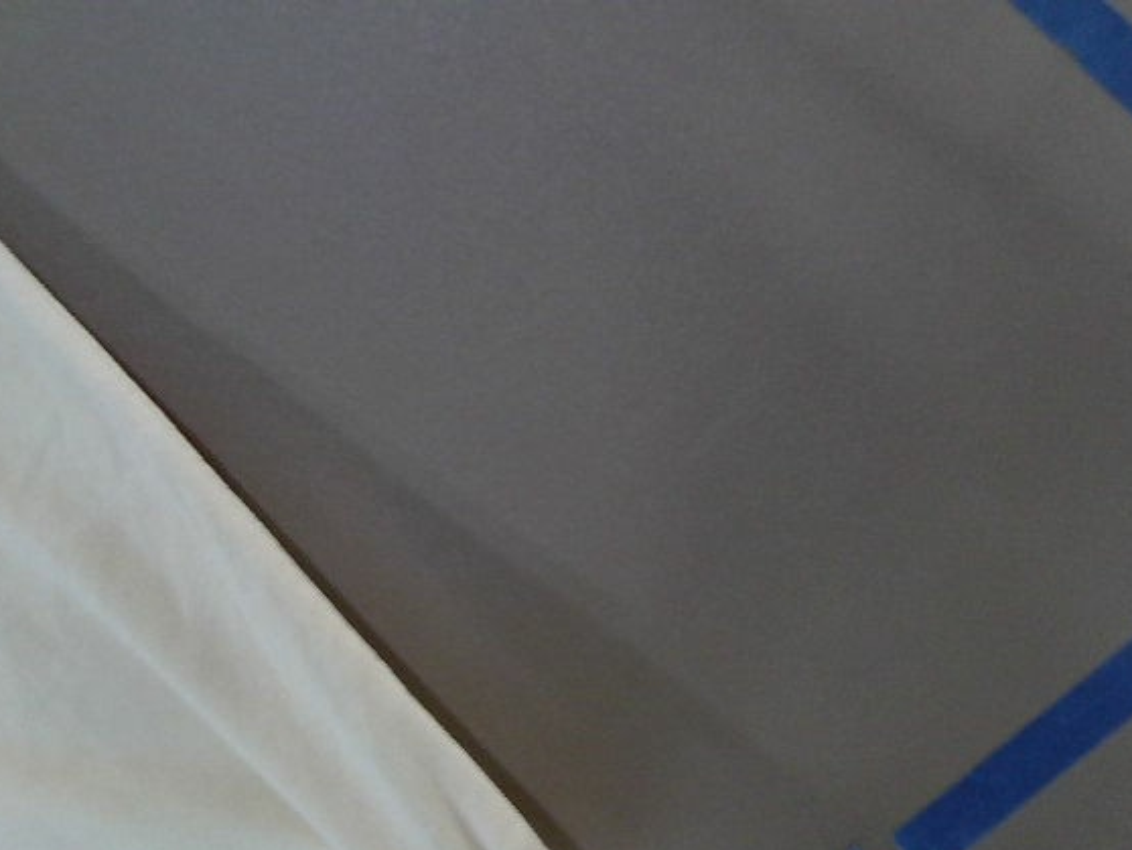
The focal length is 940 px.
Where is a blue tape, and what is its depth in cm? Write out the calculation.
Position in the image: (1116, 690)
Edges: (938, 798), (972, 843)
Size in pixels = sqrt((972 - 938)^2 + (843 - 798)^2) = 56 px
Real size: about 1.0 cm
Depth = focal length * real size / size in pixels = 940 * 1.0 / 56 = 16.8 cm
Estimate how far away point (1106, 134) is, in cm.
16.0
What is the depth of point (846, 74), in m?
0.169
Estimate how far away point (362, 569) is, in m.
0.192
